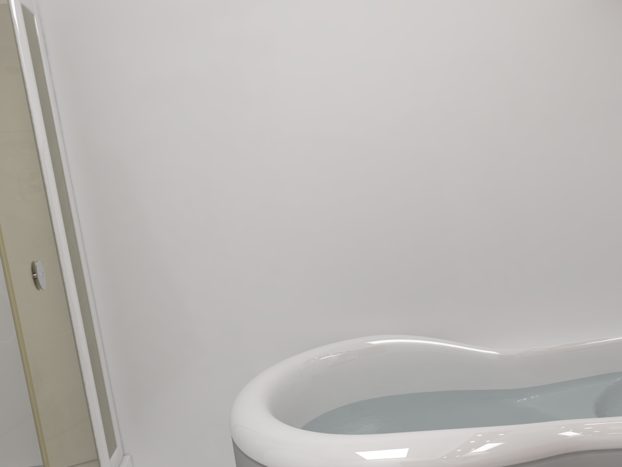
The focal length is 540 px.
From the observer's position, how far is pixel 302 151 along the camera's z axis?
2.22m

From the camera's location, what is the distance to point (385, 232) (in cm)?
223

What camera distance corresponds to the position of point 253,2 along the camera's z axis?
2.18 metres

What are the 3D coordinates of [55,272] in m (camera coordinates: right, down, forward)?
(-0.96, 0.15, 2.03)

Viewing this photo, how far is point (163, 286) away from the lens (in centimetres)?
231

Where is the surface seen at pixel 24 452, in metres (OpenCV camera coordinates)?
(-1.28, 0.98, 2.41)

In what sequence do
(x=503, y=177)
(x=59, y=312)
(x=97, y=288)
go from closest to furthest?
1. (x=59, y=312)
2. (x=503, y=177)
3. (x=97, y=288)

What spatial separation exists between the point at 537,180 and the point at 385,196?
612 millimetres

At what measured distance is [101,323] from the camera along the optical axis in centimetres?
235

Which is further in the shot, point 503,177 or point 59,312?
point 503,177

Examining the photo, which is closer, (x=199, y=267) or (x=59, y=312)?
(x=59, y=312)

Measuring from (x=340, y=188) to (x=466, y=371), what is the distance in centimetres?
87

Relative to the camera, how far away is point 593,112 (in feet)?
6.98

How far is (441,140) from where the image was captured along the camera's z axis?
2179mm

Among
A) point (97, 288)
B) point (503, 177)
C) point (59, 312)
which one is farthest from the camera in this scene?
point (97, 288)

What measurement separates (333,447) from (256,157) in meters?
1.28

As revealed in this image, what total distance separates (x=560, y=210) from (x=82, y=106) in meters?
2.02

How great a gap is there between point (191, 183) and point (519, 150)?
135cm

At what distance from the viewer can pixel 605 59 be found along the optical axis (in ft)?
6.91

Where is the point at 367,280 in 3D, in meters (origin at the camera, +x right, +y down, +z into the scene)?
(0.23, 0.20, 2.25)

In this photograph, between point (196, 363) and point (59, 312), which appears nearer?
point (59, 312)

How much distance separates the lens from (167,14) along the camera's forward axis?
86.9 inches

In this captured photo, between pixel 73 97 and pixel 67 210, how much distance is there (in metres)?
0.48
